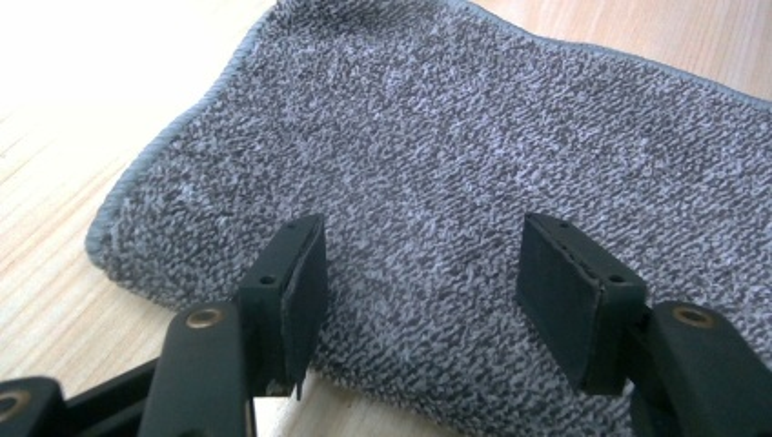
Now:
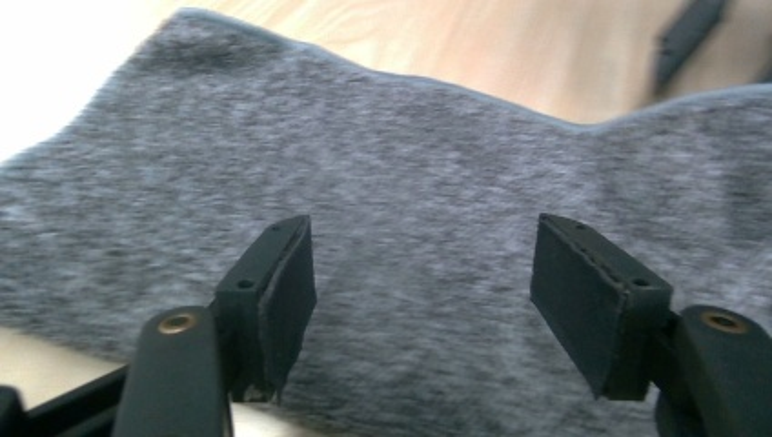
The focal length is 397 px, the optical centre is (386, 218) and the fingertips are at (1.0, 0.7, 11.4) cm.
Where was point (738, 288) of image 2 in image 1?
out of view
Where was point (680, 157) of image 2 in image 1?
out of view
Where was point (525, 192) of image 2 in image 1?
[735, 192]
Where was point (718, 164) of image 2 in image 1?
out of view
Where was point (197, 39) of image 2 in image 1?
out of view
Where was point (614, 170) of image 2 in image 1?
out of view
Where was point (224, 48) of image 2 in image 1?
[374, 5]
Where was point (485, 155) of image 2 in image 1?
[682, 144]
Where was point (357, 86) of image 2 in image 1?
[524, 54]
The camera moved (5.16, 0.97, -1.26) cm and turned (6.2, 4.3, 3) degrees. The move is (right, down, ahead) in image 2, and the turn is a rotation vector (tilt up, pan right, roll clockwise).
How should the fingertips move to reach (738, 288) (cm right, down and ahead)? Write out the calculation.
Match in image 1: out of view, so can't triangulate
Depth by eye ≈ 11.2 cm
Right of the camera ≈ 10.1 cm
Down from the camera ≈ 2.0 cm
Offset = (right, down, depth) - fingertips = (10.1, 2.0, 11.2) - (1.0, 0.7, 11.4) = (9.1, 1.3, -0.2) cm
Would closing now pinch that exact spot? no
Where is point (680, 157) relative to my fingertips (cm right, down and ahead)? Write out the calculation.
Match in image 1: out of view, so can't triangulate
Depth by eye ≈ 14.3 cm
Right of the camera = (x - centre x) * depth / focal length = (680 - 386) * 14.3 / 397 = 10.6 cm
Down from the camera = (y - centre y) * depth / focal length = (157 - 218) * 14.3 / 397 = -2.2 cm
Offset = (right, down, depth) - fingertips = (10.6, -2.2, 14.3) - (1.0, 0.7, 11.4) = (9.6, -2.9, 2.9) cm
Would closing now pinch that exact spot? no
